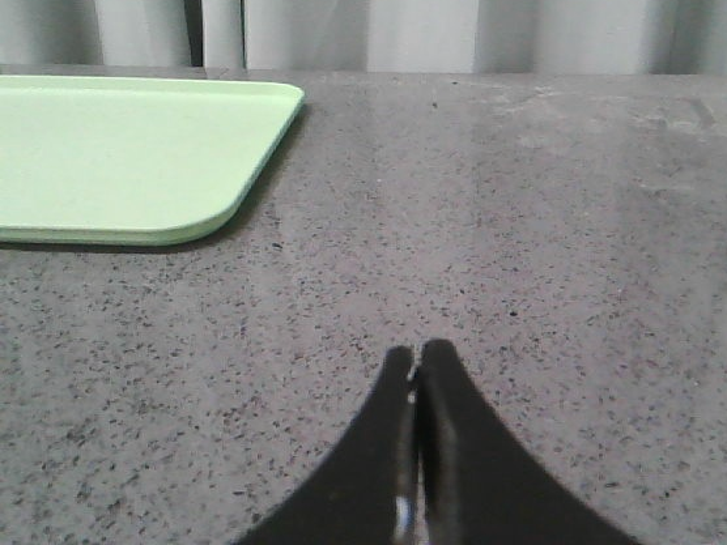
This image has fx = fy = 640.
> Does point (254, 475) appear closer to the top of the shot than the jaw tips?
No.
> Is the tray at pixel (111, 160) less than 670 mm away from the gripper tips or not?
Yes.
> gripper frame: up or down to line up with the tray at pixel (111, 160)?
Down.
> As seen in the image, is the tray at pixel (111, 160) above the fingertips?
Yes.
